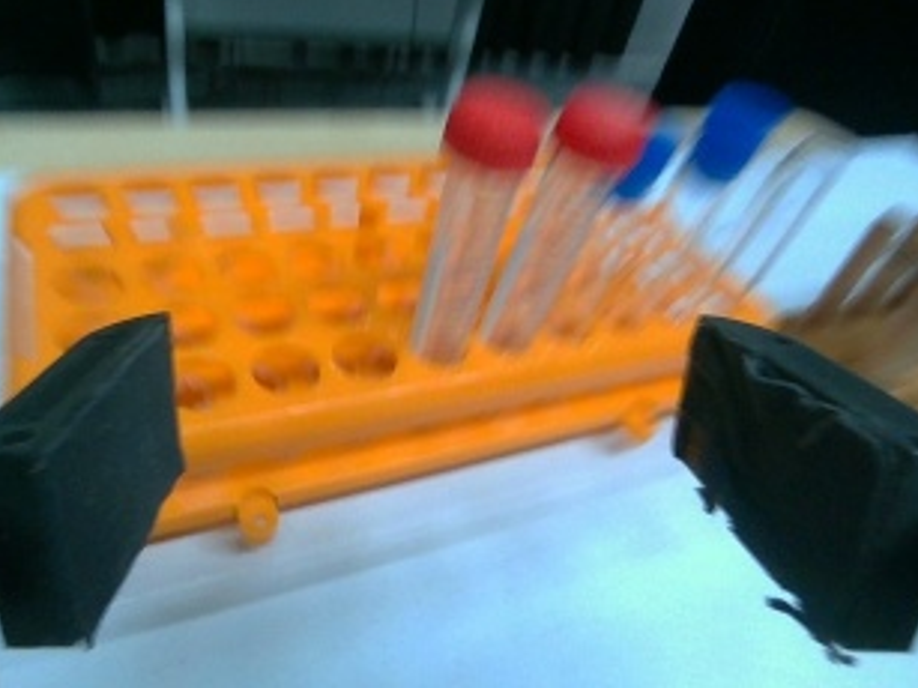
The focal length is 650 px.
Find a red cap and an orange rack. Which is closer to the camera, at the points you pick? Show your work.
Red cap: at (497, 118), depth ~ 14.3 cm
Orange rack: at (273, 252), depth ~ 21.0 cm
Compare the depths: 14.3 < 21.0
Closer to the camera: red cap
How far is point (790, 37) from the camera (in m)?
1.20
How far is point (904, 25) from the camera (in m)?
1.02
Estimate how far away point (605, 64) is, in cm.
249.3
